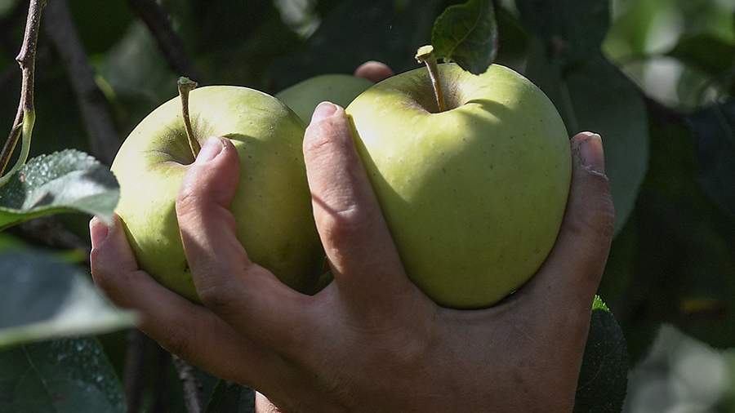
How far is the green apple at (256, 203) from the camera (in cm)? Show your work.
Edges: (195, 88), (195, 300)
Actual span ~ 6.7 cm
Apparent span = 300 - 88 = 212 px
Focal length ~ 3520 px
Depth = focal length * actual span / apparent span = 3520 * 6.7 / 212 = 111.2 cm
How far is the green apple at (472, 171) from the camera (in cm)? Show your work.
Edges: (458, 66), (458, 309)
Actual span ~ 7.6 cm
Apparent span = 309 - 66 = 243 px
Depth = focal length * actual span / apparent span = 3520 * 7.6 / 243 = 110.1 cm
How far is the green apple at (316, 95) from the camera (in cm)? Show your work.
Edges: (276, 97), (372, 83)
Actual span ~ 3.3 cm
Apparent span = sqrt((372 - 276)**2 + (97 - 83)**2) = 97 px
Depth = focal length * actual span / apparent span = 3520 * 3.3 / 97 = 119.8 cm
